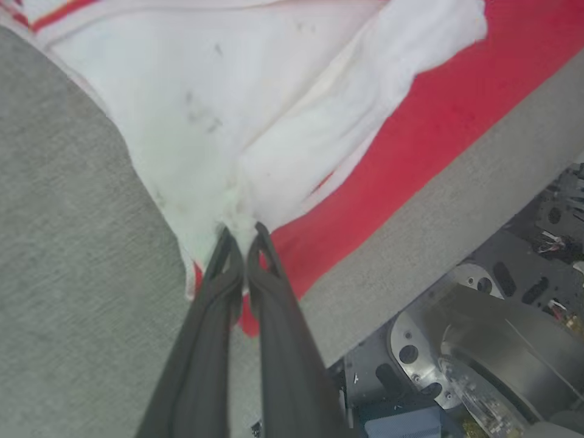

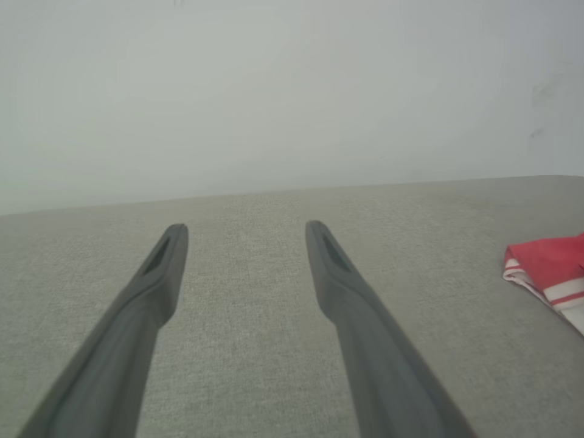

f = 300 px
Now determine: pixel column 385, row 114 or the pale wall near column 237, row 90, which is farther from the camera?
Pixel column 385, row 114.
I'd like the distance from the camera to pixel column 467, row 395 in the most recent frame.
About 189 millimeters.
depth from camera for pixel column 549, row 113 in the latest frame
About 669 millimeters.
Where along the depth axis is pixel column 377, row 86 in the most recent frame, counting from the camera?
About 559 millimeters.
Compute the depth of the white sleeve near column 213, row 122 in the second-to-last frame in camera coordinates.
About 117 millimeters.
